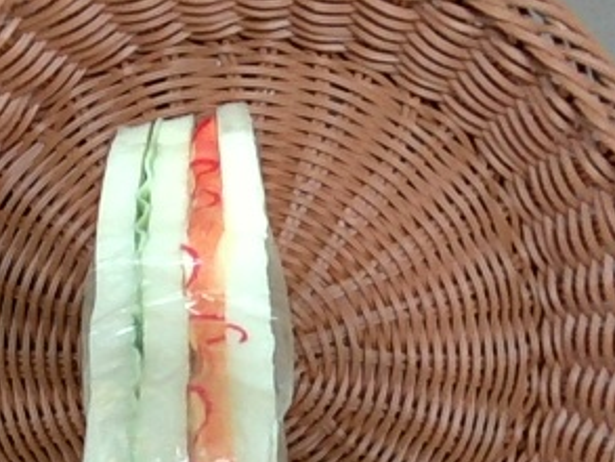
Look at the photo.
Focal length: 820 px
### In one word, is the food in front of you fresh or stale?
Unknown

### Looking at this photo, what's the depth of the spot at (145,152)? In cm, please. A rough figure will do. Answer in JSON.
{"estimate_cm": 26}

### please estimate depth for the spot at (502,385)
In cm, please. A rough figure will do. Answer in JSON.
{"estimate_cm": 30}

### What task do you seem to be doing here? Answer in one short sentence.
I seem to be picking up a wrapped sandwich from a basket or placing it there.

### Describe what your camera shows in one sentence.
A sandwich with white bread and green and orange-red layers, wrapped in clear plastic, sits in a round brown woven basket.

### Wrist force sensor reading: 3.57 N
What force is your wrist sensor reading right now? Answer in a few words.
3.57 N

### Which is further off, the spot at (469,282) or the spot at (584,43)? Answer in JSON.
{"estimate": "spot at (469,282)"}

### Please identify which of the basket at (544,280) and the sandwich at (185,366) is nearest the camera. Answer in JSON.
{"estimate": "sandwich"}

